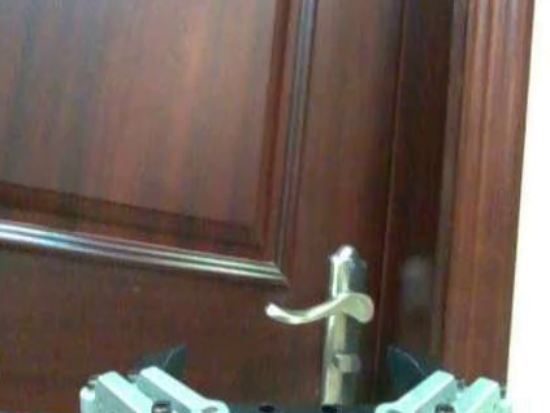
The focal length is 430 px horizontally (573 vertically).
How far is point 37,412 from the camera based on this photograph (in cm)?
38.7

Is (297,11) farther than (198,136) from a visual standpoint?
Yes

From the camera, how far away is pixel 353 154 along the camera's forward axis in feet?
1.588

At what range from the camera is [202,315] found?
1.413 ft

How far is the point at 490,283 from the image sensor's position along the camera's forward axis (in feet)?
1.297

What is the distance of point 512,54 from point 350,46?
0.165m

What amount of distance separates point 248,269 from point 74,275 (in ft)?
0.561

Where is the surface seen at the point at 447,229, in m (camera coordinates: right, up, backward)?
(0.165, -0.017, -0.405)

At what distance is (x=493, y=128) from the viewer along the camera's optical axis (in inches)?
16.02

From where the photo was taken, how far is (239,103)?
0.454 m

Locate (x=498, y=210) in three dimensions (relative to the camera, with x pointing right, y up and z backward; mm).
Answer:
(211, -3, -401)

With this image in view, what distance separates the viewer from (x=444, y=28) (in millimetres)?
441

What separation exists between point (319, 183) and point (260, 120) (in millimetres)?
83

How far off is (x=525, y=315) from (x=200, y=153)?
0.355 m

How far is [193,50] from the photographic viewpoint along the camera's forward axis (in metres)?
0.443

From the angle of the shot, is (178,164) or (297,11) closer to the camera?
(178,164)

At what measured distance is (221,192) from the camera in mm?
444

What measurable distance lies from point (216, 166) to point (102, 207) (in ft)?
0.386

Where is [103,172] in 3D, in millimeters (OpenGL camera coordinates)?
(-169, 25, -413)

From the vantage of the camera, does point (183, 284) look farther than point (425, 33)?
No

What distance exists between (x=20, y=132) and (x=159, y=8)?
163 millimetres
